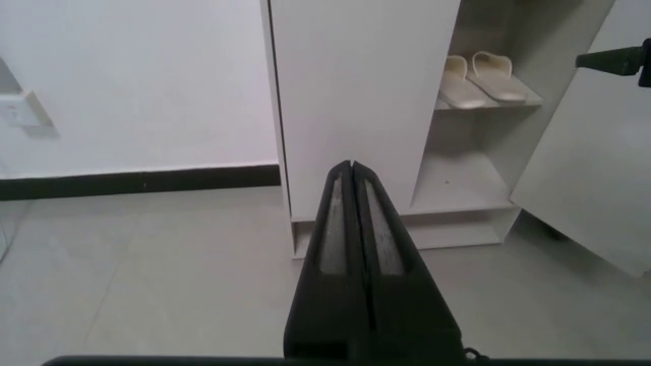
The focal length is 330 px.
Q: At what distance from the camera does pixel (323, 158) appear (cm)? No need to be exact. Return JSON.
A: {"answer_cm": 61}
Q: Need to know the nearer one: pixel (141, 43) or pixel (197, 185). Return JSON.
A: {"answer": "pixel (141, 43)"}
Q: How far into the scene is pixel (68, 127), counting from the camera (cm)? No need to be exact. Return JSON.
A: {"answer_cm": 82}
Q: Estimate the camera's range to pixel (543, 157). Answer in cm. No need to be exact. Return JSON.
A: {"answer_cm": 65}
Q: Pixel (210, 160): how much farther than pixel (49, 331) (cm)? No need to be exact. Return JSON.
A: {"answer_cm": 22}
